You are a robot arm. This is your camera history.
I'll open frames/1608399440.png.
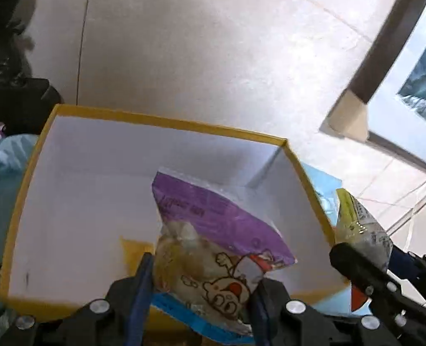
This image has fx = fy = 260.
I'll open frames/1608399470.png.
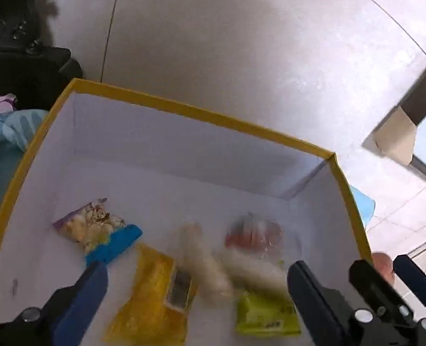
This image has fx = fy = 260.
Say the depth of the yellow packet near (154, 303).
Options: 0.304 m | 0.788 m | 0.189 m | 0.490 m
0.189 m
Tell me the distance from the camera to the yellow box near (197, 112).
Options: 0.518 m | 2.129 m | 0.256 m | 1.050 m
0.256 m
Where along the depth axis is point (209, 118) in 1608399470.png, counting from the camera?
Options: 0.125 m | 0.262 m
0.262 m
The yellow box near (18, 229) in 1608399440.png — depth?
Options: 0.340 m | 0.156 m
0.156 m
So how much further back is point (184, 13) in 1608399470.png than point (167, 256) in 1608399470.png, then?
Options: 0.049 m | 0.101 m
0.049 m
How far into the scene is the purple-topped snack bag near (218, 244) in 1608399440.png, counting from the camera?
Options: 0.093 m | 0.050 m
0.093 m
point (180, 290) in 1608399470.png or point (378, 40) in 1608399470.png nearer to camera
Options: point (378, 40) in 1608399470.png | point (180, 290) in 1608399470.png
point (180, 290) in 1608399470.png
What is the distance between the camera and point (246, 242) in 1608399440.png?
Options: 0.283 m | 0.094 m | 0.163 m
0.094 m
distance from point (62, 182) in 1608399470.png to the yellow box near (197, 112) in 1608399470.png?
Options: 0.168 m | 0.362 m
0.168 m
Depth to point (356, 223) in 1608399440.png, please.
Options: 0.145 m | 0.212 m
0.145 m
